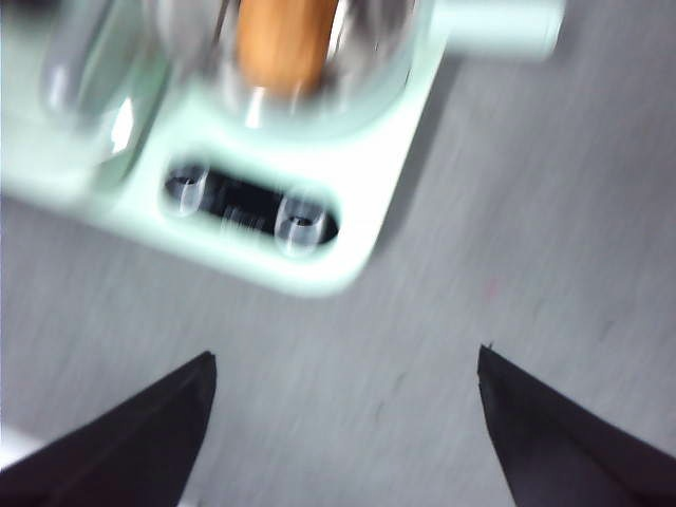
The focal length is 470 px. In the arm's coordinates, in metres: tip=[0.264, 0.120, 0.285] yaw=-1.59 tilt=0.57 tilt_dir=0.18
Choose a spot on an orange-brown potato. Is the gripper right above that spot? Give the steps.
Orange-brown potato: at (282, 34)
Spot straight below the gripper: (386, 348)
Offset right in the image: about -0.053 m
Offset up in the image: about 0.180 m
Image right, in the arm's axes = (cos(yaw), sin(yaw)) = (cos(-1.59), sin(-1.59)) = (-0.019, -1.000)
Image up, in the arm's axes = (-sin(yaw), cos(yaw)) = (1.000, -0.019)
Move = offset right * image right + offset up * image up = -0.053 * (-0.019, -1.000) + 0.180 * (1.000, -0.019) = (0.181, 0.050) m
Target = tip + move = (0.264, 0.120) + (0.181, 0.050) = (0.445, 0.170) m
Distance to move = sqrt(0.181^2 + 0.050^2) = 0.188 m
Lined up (within 0.02 m)? 0.188 >= 0.02, so no
